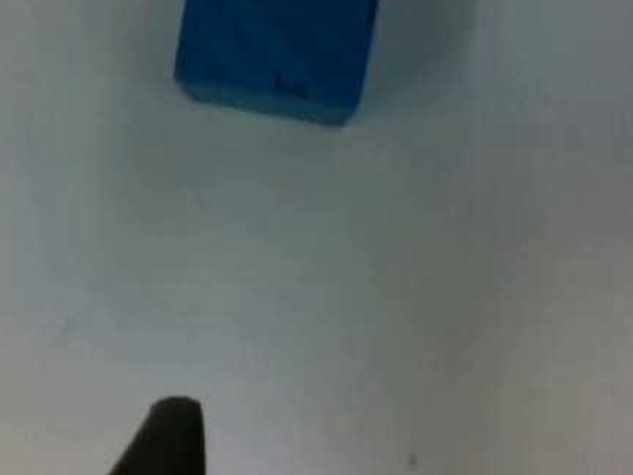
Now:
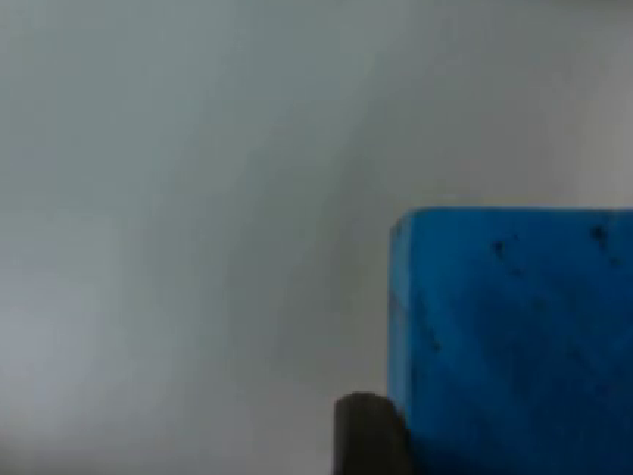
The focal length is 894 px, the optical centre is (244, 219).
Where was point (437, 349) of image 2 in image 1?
moved
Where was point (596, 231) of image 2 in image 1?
moved
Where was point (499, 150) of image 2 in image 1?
out of view
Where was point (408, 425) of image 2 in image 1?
on the gripper
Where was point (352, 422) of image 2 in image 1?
on the gripper
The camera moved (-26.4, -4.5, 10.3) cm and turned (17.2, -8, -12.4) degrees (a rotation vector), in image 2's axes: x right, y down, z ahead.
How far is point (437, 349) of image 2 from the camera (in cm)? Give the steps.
Match in image 1: it moved, so can't triangulate
Depth ~ 10.8 cm
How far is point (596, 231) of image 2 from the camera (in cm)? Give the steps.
Match in image 1: it moved, so can't triangulate
Depth ~ 11.2 cm
